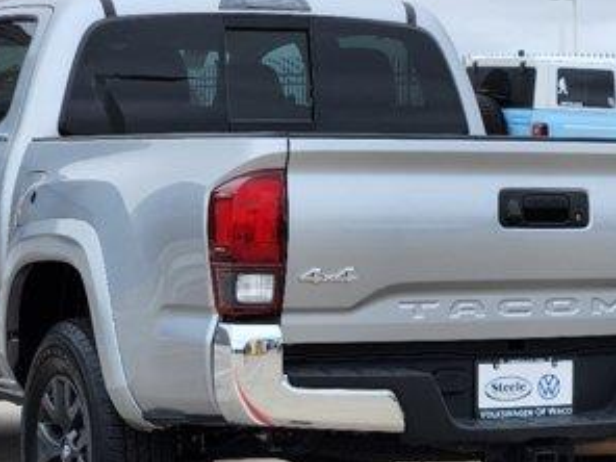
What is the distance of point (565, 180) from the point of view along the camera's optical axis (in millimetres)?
7297

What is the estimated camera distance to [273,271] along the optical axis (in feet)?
22.6

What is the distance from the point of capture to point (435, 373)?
7.13 meters

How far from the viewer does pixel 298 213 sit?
685 centimetres

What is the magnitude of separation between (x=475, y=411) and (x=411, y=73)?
2333 millimetres

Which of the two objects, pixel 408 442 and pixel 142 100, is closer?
pixel 408 442

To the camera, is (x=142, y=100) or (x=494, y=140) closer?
(x=494, y=140)

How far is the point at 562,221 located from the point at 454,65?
2160mm

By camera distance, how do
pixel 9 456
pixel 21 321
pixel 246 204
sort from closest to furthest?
pixel 246 204 < pixel 21 321 < pixel 9 456

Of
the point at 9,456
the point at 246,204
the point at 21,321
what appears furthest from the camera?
the point at 9,456

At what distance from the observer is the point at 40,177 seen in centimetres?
807

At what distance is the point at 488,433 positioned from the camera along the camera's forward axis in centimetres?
713

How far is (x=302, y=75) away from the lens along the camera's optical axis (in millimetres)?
8981

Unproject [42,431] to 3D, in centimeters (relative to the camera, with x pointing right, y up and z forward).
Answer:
(-88, -66, 792)

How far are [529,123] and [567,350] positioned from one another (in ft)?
62.0

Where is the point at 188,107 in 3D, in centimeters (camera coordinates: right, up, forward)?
(-43, 44, 862)

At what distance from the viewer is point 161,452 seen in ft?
24.4

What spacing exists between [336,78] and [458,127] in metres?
0.54

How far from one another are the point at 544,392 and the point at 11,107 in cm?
241

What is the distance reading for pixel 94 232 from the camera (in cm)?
753

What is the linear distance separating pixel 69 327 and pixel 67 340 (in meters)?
0.06

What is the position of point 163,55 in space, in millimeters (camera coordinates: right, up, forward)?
(-518, 630, 8638)

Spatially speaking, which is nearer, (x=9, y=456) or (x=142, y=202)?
(x=142, y=202)
